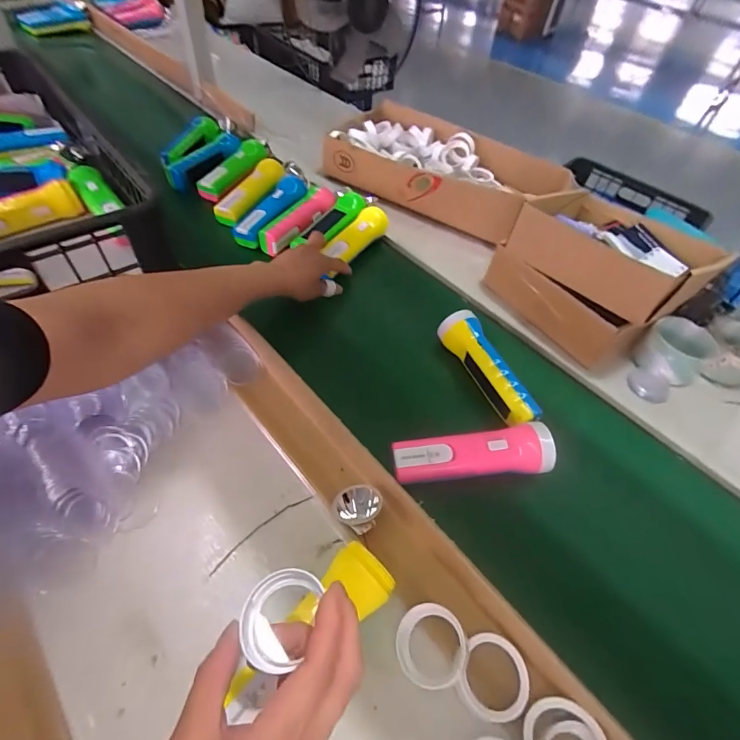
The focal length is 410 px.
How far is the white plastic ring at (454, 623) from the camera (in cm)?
31.5
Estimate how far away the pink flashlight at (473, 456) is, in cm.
42.3
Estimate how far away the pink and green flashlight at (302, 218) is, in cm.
65.3
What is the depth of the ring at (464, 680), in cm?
30.6
